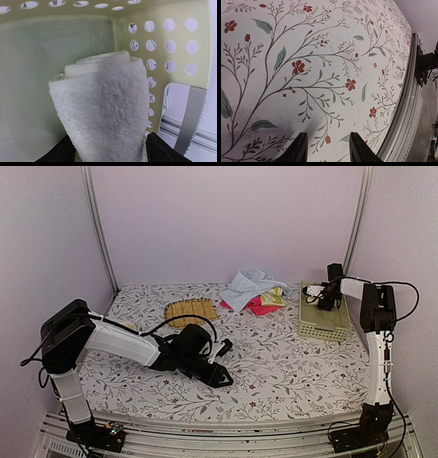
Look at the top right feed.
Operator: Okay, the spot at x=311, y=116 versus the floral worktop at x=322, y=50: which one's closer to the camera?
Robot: The spot at x=311, y=116
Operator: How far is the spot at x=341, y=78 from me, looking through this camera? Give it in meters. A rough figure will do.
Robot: 0.15 m
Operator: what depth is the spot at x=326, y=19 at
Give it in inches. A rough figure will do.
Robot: 6 in
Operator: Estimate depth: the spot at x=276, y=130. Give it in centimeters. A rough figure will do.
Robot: 10 cm
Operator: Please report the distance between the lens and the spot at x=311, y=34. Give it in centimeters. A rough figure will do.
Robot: 14 cm
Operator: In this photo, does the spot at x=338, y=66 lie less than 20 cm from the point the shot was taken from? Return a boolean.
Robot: True
